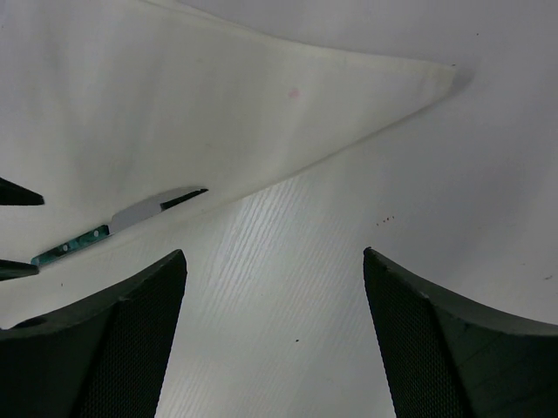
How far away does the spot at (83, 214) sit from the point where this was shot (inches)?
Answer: 14.0 inches
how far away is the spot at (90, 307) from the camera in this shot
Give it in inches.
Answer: 3.4 inches
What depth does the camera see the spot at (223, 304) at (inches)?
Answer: 12.0 inches
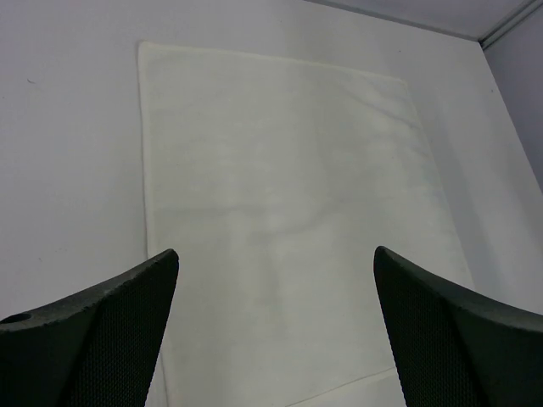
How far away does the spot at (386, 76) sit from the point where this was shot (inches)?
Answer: 24.2 inches
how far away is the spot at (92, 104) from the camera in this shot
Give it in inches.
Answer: 15.3 inches
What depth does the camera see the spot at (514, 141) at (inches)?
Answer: 28.4 inches
